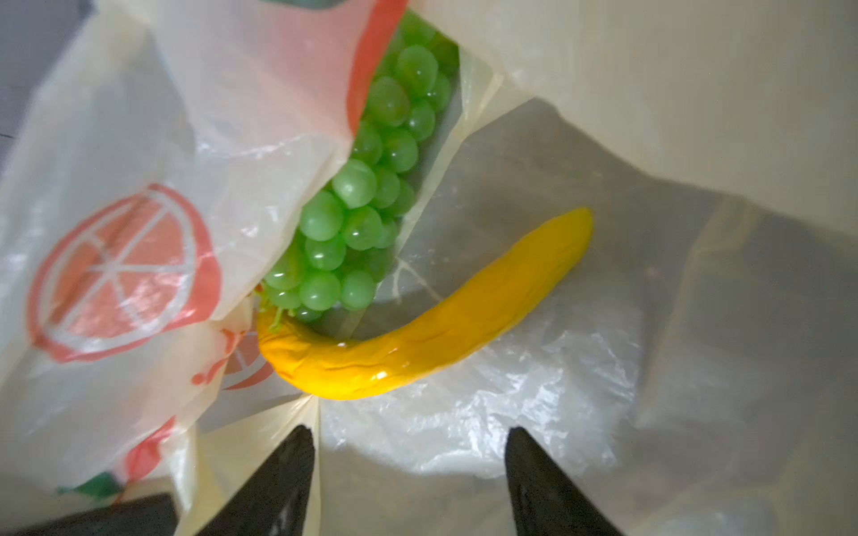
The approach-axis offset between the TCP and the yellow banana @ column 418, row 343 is 4 centimetres.
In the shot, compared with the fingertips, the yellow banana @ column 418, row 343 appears higher.
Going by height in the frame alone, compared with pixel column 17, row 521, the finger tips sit higher.
